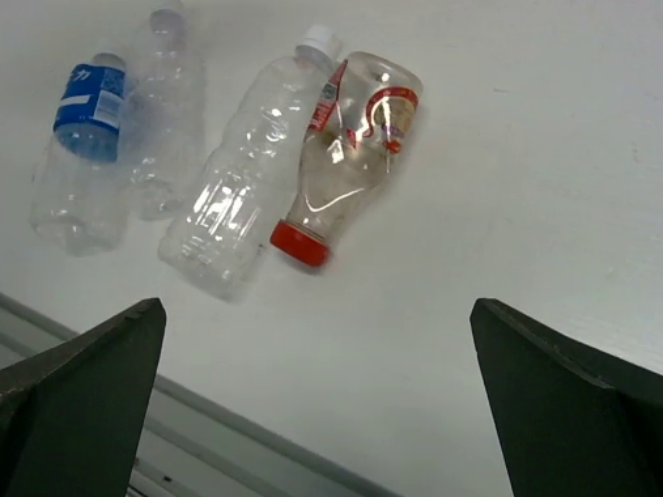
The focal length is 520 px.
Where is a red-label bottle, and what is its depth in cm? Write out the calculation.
Position in the image: (356, 148)
Edge pixels: (302, 262), (388, 62)
Span in the image = √((388 − 302)² + (262 − 62)²) = 218 px
Physical span ≈ 14.4 cm
Depth = focal length × physical span / span in the image = 520 × 14.4 / 218 = 34.3 cm
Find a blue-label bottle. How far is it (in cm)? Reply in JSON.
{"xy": [84, 148], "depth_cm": 46.8}
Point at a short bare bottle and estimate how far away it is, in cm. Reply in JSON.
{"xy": [166, 102], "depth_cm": 48.9}
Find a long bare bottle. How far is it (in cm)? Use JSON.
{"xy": [241, 187], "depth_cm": 41.3}
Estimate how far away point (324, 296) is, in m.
0.354
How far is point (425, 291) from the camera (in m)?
0.328
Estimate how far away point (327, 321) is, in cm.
34.7
